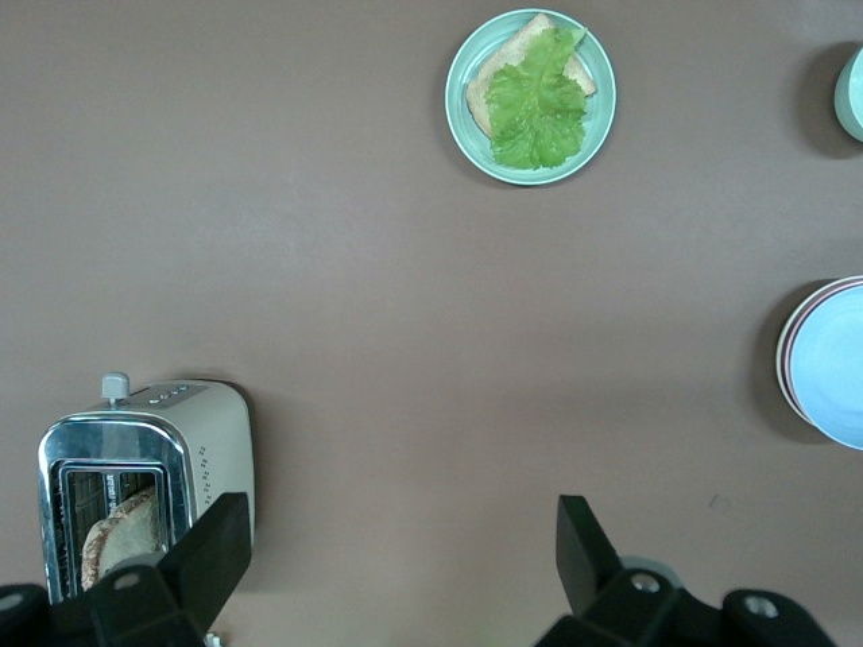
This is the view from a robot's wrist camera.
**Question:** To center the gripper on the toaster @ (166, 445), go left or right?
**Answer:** For the toaster @ (166, 445), it's left.

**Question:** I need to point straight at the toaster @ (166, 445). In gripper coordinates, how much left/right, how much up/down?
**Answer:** Move 25.1 centimeters left and 8.0 centimeters down.

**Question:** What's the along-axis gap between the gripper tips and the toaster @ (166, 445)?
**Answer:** 33.3 centimeters along the approach axis.

